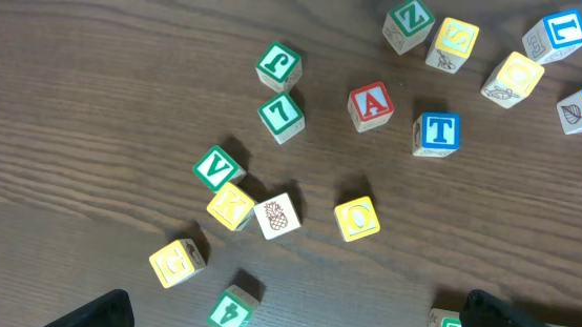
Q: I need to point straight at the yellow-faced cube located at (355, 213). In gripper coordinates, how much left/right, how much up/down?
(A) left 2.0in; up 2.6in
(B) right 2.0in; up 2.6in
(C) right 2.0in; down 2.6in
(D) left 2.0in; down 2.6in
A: C
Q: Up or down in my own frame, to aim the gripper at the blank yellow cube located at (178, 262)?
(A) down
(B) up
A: A
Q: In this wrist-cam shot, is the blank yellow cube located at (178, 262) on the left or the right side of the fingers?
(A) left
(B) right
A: A
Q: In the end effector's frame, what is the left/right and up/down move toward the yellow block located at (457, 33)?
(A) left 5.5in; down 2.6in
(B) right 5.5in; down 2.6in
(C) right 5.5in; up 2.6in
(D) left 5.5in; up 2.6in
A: C
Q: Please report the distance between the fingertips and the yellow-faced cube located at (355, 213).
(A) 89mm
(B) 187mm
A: B
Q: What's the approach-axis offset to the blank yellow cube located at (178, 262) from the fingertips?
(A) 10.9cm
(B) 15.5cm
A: B
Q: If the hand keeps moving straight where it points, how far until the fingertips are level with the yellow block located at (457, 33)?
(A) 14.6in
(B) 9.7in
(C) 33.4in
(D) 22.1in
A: B
